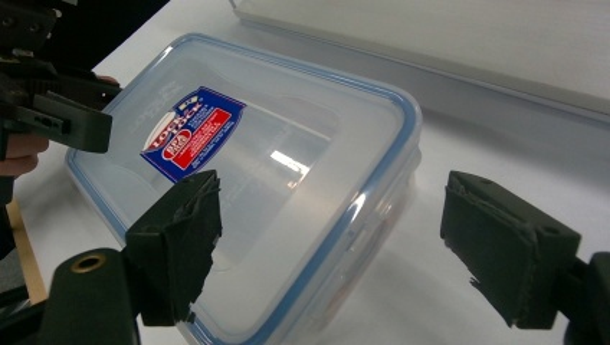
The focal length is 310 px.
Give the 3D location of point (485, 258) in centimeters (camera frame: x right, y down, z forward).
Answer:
(4.4, 2.1, 7.5)

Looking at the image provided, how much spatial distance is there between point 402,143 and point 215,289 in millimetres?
90

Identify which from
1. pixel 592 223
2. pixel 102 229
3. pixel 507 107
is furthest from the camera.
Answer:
pixel 102 229

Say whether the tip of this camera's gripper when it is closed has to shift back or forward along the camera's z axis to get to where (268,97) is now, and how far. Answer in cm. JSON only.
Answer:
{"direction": "forward", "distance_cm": 4.4}

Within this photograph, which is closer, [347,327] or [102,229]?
[347,327]

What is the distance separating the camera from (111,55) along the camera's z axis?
416mm

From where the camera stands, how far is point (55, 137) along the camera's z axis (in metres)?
0.173

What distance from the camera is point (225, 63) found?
0.184 m

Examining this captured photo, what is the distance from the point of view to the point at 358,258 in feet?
0.565

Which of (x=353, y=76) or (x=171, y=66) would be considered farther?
(x=171, y=66)

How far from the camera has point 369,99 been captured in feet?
0.444

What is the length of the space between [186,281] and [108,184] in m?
0.127

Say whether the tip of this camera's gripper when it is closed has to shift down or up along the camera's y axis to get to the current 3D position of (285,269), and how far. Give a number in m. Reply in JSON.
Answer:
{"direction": "down", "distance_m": 0.028}

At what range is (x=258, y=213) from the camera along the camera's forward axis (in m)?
0.127

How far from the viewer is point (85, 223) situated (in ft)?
0.879

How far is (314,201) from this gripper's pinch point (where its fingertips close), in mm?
11

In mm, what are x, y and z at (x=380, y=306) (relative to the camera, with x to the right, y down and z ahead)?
(38, 68, 156)

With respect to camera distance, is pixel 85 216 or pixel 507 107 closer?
pixel 507 107

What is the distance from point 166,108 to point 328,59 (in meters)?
0.140

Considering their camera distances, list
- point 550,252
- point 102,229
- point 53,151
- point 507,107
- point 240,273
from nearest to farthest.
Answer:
point 550,252 < point 240,273 < point 507,107 < point 102,229 < point 53,151

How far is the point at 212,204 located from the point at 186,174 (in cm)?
7.2

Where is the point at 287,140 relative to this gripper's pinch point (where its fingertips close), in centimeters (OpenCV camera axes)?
(-1.7, -2.1, 2.7)

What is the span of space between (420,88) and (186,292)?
19.5 cm

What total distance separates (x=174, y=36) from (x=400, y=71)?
290mm

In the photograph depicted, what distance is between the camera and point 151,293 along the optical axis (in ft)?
0.216

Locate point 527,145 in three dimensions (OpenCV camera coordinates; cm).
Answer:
(12.1, -1.4, 16.8)

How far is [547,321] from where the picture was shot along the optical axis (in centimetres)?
6.5
